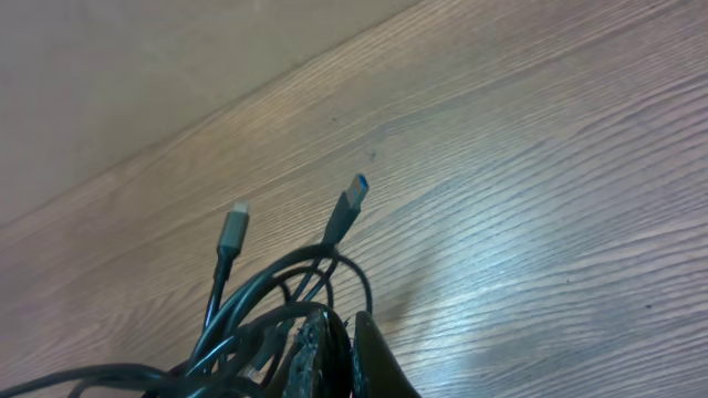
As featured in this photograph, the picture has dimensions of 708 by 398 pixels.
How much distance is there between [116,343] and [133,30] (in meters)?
0.416

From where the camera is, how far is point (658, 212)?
0.320 m

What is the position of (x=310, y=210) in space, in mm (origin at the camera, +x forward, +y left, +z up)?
(450, 51, -17)

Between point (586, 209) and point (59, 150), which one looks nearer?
point (586, 209)

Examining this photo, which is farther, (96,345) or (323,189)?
(96,345)

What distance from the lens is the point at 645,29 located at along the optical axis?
37.0 centimetres

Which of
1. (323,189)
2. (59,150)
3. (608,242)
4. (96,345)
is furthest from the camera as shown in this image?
(59,150)

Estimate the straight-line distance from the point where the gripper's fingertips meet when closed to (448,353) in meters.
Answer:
0.294

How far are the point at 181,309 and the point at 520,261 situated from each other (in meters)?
0.420

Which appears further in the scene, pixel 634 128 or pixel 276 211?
pixel 276 211

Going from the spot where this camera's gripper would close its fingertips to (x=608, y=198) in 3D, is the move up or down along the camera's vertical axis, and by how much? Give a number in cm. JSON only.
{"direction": "up", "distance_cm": 3.3}

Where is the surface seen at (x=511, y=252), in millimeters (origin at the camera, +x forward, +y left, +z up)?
(354, -159, -55)

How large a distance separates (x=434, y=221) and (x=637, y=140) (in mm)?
209

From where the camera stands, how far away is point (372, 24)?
501mm

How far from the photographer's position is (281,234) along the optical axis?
0.454m

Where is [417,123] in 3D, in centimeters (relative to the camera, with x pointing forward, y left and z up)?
(43.3, -8.0, 8.9)

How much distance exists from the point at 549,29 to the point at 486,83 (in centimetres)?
9.3

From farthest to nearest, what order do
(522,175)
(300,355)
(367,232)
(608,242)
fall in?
1. (367,232)
2. (522,175)
3. (608,242)
4. (300,355)

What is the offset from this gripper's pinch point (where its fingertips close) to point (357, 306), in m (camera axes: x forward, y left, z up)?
(0.298, -0.008, -0.085)

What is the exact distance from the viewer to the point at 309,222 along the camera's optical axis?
0.445 metres

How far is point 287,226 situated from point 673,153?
1.336 ft

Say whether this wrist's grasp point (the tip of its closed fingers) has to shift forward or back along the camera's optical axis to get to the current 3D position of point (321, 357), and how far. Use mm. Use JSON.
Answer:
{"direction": "back", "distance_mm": 28}

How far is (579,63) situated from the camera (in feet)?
1.262

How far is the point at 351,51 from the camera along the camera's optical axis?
1.649ft

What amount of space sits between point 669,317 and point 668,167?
135 millimetres

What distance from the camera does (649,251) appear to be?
1.030ft

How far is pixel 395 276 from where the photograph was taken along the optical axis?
1.271ft
